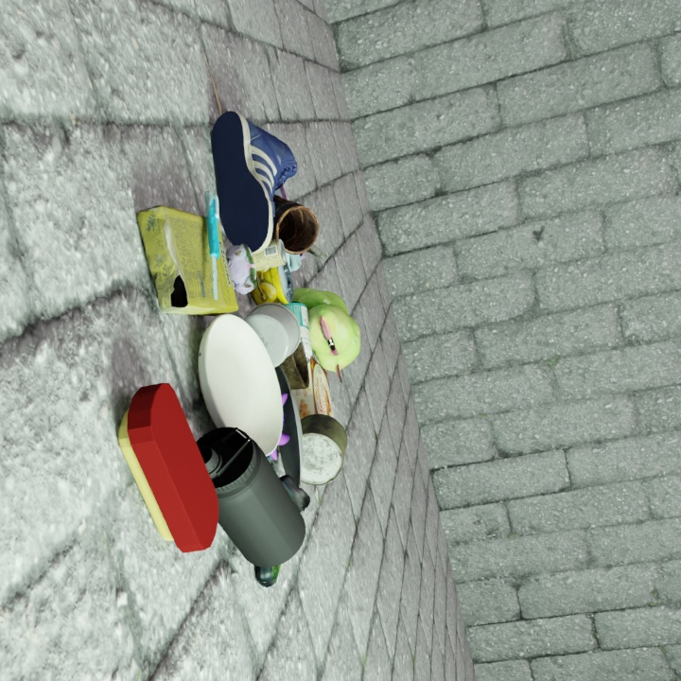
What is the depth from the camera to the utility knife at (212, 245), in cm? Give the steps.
Edge pixels: (211, 192), (217, 299)
True span across the line of sight ≈ 12.6 cm
Apparent span = √((217 - 211)² + (299 - 192)²) = 107 px
Focal length ≈ 870 px
Distance from the camera = focal length · true span / apparent span = 870 · 12.6 / 107 = 102.4 cm
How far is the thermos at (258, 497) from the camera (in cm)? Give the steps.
Edge pixels: (204, 434), (289, 559)
True span across the line of sight ≈ 17.0 cm
Apparent span = √((289 - 204)² + (559 - 434)²) = 151 px
Distance from the camera = focal length · true span / apparent span = 870 · 17.0 / 151 = 97.9 cm
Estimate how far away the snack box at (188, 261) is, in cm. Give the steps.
Edge pixels: (171, 207), (200, 315)
True span across the line of sight ≈ 13.0 cm
Apparent span = √((200 - 171)² + (315 - 207)²) = 112 px
Distance from the camera = focal length · true span / apparent span = 870 · 13.0 / 112 = 101.0 cm
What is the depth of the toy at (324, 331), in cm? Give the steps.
Edge pixels: (305, 288), (338, 374)
True span across the line of sight ≈ 16.3 cm
Apparent span = √((338 - 305)² + (374 - 288)²) = 92 px
Distance from the camera = focal length · true span / apparent span = 870 · 16.3 / 92 = 154.1 cm
